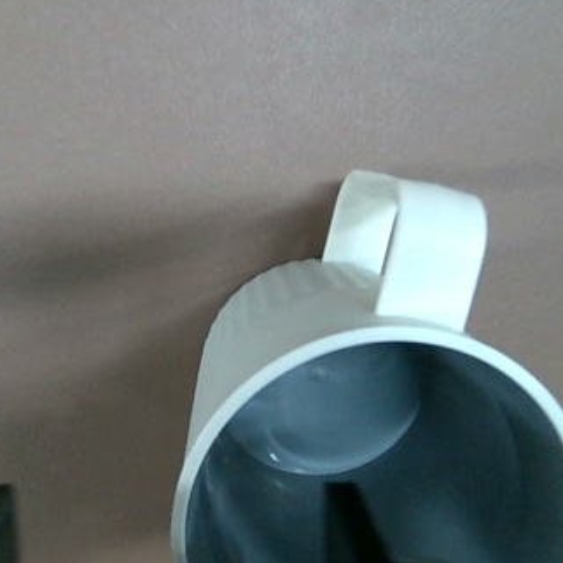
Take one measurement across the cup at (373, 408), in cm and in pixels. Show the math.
Physical size ≈ 6.8 cm
Opposite edges: (182, 467), (518, 364)
Apparent size = √((518 − 182)² + (467 − 364)²) = 351 px
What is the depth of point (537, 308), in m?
0.214
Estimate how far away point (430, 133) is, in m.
0.204
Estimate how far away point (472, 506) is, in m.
0.168
